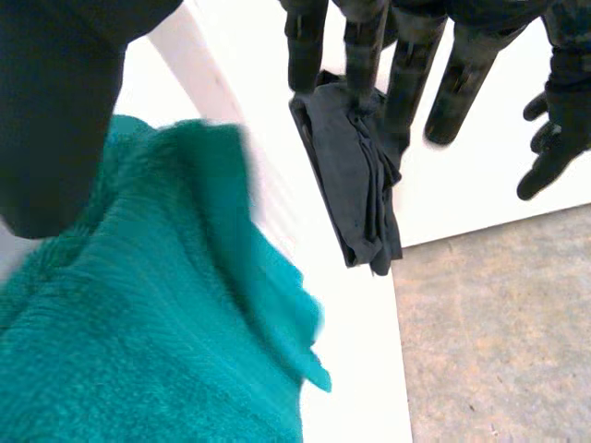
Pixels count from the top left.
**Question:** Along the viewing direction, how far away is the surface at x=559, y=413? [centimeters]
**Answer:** 52.2

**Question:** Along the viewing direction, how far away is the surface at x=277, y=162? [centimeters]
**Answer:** 36.9

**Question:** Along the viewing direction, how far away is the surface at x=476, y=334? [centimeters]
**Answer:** 65.2

